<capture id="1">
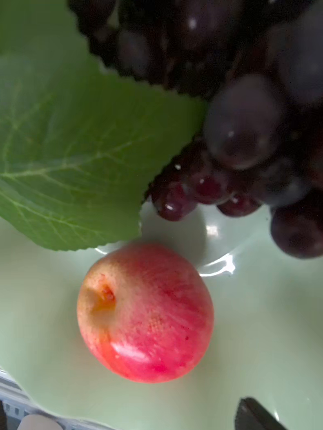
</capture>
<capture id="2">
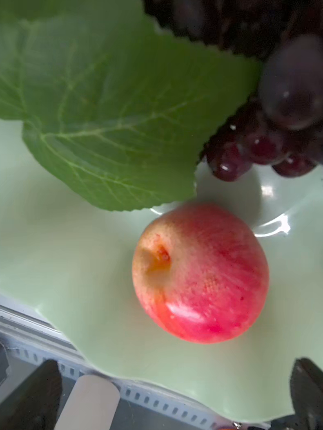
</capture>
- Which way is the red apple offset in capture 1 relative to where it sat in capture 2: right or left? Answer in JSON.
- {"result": "left"}
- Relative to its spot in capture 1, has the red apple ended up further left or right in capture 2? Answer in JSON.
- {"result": "right"}
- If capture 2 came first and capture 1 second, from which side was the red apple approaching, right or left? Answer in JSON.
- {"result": "right"}
